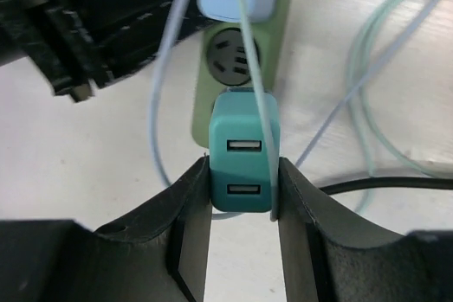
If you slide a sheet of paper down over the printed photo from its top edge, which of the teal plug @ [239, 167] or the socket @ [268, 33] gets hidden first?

the socket

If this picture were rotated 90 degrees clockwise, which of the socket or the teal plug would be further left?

the teal plug

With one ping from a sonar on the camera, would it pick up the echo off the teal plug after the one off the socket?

no

